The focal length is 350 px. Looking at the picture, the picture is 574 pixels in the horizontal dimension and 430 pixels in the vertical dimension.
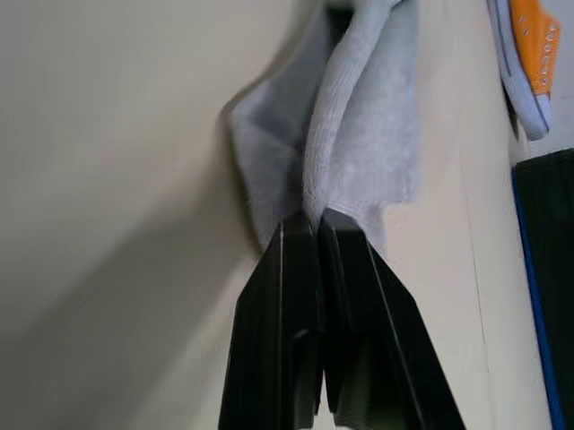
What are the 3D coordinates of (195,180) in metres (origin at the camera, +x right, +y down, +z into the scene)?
(-0.024, -0.008, 0.091)

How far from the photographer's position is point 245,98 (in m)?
0.105

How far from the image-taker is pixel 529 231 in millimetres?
450

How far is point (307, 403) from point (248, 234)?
5.0 centimetres

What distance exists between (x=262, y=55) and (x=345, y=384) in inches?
3.92

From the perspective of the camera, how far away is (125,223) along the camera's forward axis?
0.253 feet

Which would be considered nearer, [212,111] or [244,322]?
[244,322]

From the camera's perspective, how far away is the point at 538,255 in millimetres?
438

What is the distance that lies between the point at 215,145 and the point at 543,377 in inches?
19.54

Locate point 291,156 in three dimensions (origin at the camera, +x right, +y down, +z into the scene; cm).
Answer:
(0.1, -1.7, 10.9)

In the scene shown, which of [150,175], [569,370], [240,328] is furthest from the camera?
[569,370]

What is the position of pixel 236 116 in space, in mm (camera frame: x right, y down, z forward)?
(-14, -28, 101)

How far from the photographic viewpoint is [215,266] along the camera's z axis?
9.2 centimetres

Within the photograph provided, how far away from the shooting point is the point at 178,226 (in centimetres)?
8.7

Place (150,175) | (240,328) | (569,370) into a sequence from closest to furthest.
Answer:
(240,328), (150,175), (569,370)

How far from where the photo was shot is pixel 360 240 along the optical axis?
0.237ft

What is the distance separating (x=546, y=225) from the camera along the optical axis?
43.8 centimetres

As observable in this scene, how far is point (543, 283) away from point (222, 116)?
0.485 m

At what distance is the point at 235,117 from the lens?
0.101 metres

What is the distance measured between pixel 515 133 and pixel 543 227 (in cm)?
17.7

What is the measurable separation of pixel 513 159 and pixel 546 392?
0.310 meters

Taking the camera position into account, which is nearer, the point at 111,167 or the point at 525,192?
the point at 111,167

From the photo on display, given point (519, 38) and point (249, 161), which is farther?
point (519, 38)
